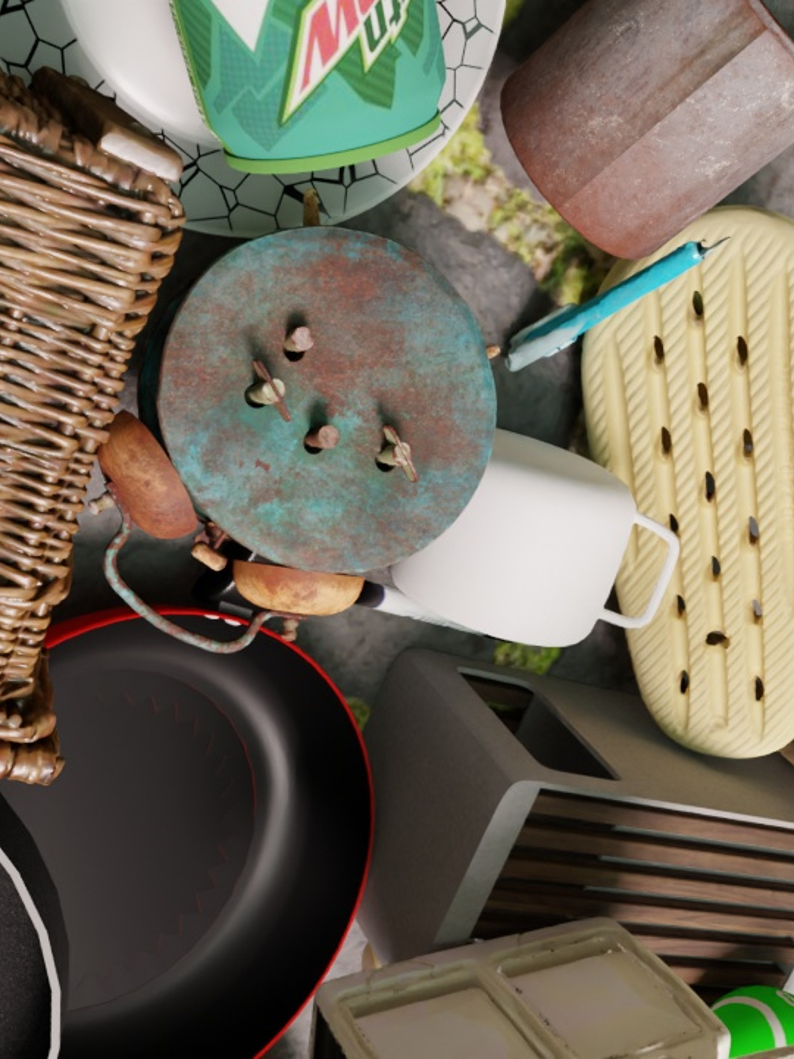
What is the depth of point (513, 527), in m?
0.53
